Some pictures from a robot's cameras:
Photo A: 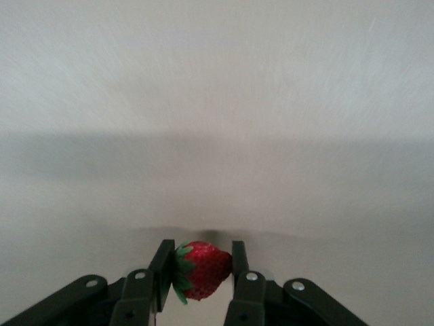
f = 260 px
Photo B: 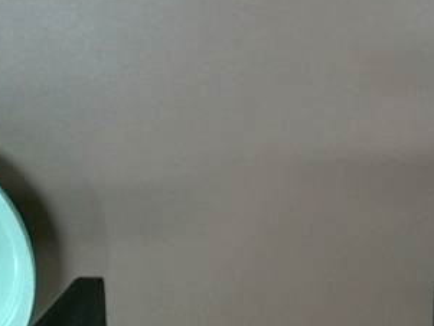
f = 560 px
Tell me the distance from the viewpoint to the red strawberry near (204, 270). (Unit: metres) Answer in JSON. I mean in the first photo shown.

{"estimate_m": 0.134}

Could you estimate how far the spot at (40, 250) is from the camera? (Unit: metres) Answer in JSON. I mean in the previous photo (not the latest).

{"estimate_m": 0.183}

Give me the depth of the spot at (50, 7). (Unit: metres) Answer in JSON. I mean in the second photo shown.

{"estimate_m": 0.398}

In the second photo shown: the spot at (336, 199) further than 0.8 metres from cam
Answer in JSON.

{"estimate": false}

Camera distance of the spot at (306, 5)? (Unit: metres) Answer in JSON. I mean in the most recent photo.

{"estimate_m": 0.367}

